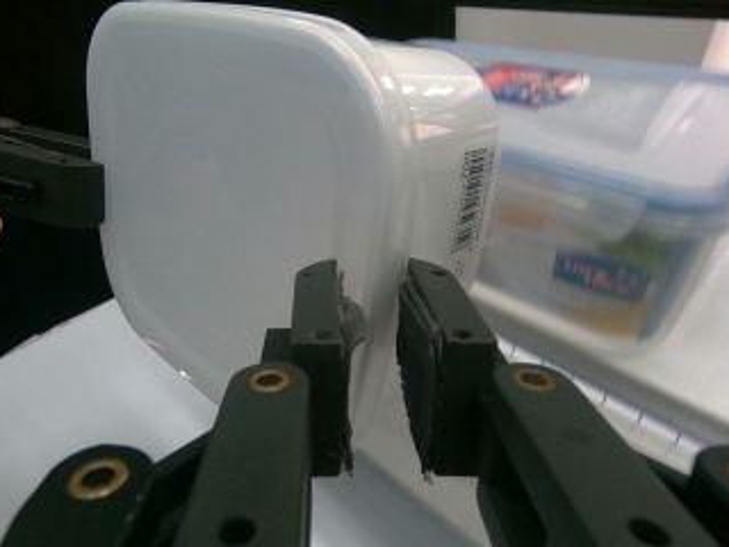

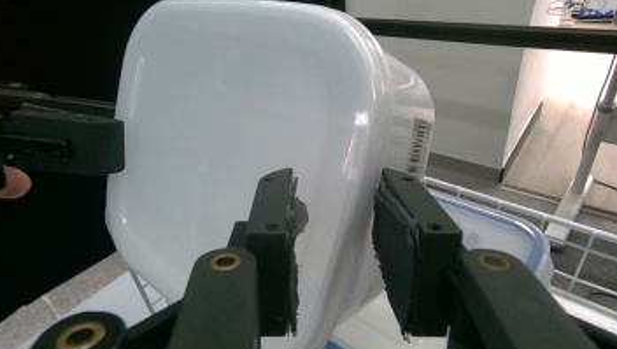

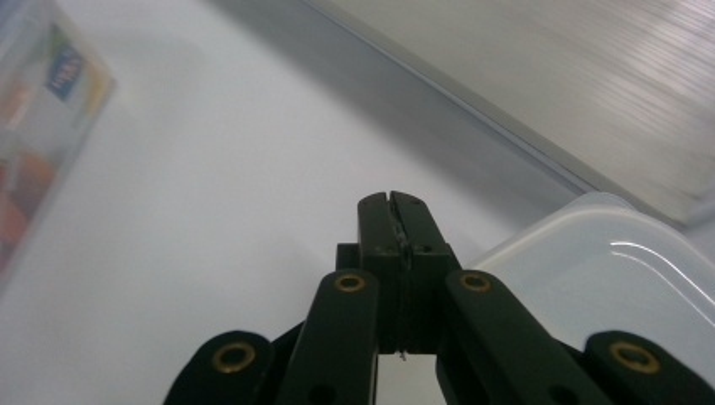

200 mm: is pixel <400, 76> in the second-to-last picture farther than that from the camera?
no

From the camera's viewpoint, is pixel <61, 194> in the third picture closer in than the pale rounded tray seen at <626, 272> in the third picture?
no

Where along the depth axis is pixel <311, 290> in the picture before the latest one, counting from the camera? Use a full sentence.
The depth at pixel <311, 290> in the picture before the latest one is 110 mm.

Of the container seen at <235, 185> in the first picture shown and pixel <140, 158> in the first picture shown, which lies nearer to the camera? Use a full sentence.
Of the two, the container seen at <235, 185> in the first picture shown and pixel <140, 158> in the first picture shown, the one nearest the camera is the container seen at <235, 185> in the first picture shown.

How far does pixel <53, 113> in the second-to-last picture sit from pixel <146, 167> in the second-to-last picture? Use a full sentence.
The vector from pixel <146, 167> in the second-to-last picture to pixel <53, 113> in the second-to-last picture has a length of 43 mm.

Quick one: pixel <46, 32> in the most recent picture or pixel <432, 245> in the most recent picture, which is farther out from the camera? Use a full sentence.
Measured from the camera, the farther of pixel <432, 245> in the most recent picture and pixel <46, 32> in the most recent picture is pixel <46, 32> in the most recent picture.

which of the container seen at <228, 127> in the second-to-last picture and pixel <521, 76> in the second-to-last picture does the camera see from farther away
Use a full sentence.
Of the container seen at <228, 127> in the second-to-last picture and pixel <521, 76> in the second-to-last picture, the one farther from the camera is pixel <521, 76> in the second-to-last picture.

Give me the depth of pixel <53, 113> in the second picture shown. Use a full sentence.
Pixel <53, 113> in the second picture shown appears at a camera distance of 157 mm.

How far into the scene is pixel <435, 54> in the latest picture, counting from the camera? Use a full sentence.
The depth of pixel <435, 54> in the latest picture is 200 mm.

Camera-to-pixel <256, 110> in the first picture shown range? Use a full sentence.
From the lens, pixel <256, 110> in the first picture shown is about 122 mm away.

